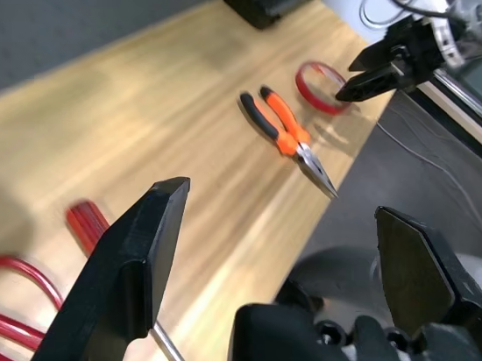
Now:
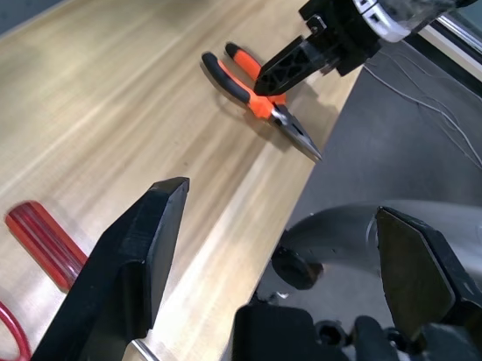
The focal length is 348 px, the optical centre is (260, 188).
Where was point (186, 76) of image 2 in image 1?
[224, 110]
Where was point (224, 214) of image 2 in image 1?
[248, 233]
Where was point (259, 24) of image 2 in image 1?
[290, 74]
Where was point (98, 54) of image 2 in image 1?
[152, 84]
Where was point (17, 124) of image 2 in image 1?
[80, 135]
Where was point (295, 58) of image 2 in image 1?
moved
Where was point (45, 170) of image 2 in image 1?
[99, 176]
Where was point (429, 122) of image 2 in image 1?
[433, 179]
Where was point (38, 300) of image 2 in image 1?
hidden
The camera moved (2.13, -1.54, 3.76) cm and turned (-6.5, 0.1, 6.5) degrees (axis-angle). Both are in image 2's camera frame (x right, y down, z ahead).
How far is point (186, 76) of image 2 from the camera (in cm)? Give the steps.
Match in image 1: (224, 110)
Lens distortion: small
Corrected for the turn = (224, 110) rotated by (6.5, -0.1, -6.5) degrees = (211, 72)
Parallax in x = 211 - 186 = 25 px
Pixels from centre = 211 - 260 = -49 px
Depth = (focal length × move right - pixels from centre × move ahead) / parallax = (348 × 2.13 - (-49) × 3.76) / 25 = (741.24 - (-184.24)) / 25 = 925.48 / 25 = 37.0 cm
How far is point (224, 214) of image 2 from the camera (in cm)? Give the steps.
Match in image 1: (248, 233)
Lens distortion: small
Corrected for the turn = (248, 233) rotated by (6.5, -0.1, -6.5) degrees = (250, 194)
Parallax in x = 250 - 224 = 26 px
Pixels from centre = 250 - 260 = -10 px
Depth = (focal length × move right - pixels from centre × move ahead) / parallax = (348 × 2.13 - (-10) × 3.76) / 26 = (741.24 - (-37.6)) / 26 = 778.84 / 26 = 30.0 cm
